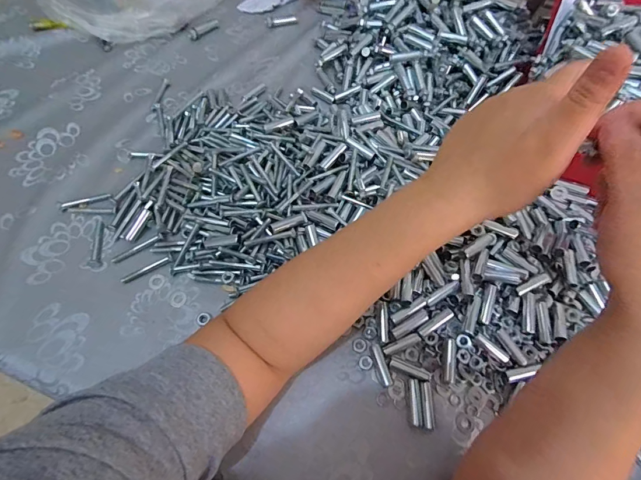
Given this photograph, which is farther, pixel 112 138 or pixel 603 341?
pixel 112 138

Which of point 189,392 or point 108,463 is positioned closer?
point 108,463

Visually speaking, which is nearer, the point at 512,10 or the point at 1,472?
the point at 1,472

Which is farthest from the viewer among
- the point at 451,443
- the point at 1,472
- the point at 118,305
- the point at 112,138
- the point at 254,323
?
the point at 112,138

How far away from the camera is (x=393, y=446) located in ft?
1.021

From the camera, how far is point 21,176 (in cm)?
42.0

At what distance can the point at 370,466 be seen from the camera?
0.303m

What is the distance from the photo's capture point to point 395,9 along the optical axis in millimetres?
507

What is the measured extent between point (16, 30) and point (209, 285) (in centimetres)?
52.7

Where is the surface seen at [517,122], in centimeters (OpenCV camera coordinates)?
(10.8, -6.5, 19.3)

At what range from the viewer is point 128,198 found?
1.338ft

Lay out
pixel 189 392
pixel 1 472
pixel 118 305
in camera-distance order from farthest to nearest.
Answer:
pixel 118 305, pixel 189 392, pixel 1 472

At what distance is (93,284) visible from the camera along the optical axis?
1.194 feet

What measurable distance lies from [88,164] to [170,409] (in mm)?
351

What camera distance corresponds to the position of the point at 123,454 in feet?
0.640

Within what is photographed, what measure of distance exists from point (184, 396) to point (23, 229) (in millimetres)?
304

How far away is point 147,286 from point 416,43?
0.470m

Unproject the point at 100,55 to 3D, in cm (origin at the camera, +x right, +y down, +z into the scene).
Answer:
(-32.6, -27.4, 52.2)

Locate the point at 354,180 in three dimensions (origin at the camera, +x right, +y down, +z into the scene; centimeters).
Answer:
(3.9, -6.8, 40.2)

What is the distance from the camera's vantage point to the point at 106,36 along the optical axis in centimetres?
52.3

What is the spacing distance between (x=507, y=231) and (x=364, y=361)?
202 millimetres

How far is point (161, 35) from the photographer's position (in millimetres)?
544

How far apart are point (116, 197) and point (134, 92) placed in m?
0.177
